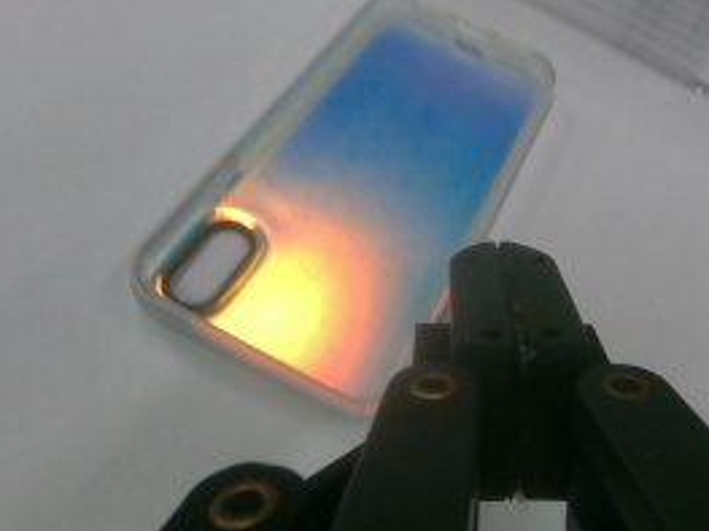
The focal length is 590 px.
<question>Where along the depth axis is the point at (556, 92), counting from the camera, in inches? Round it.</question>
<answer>8 in</answer>
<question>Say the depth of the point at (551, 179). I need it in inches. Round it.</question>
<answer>7 in</answer>
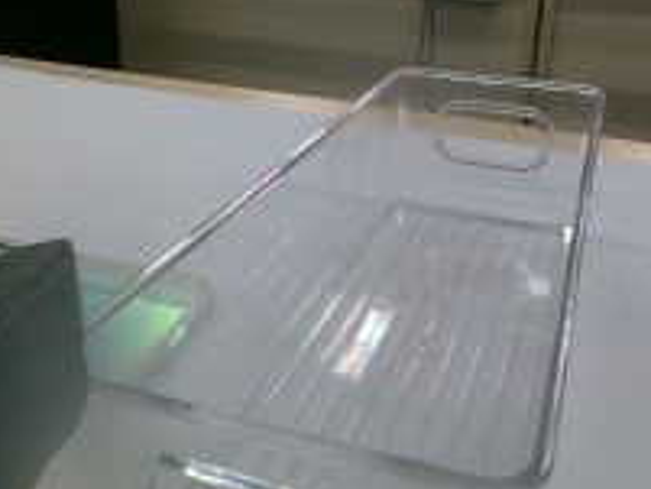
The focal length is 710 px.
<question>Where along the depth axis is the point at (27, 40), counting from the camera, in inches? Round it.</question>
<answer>54 in</answer>
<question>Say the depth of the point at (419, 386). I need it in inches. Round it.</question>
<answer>10 in</answer>
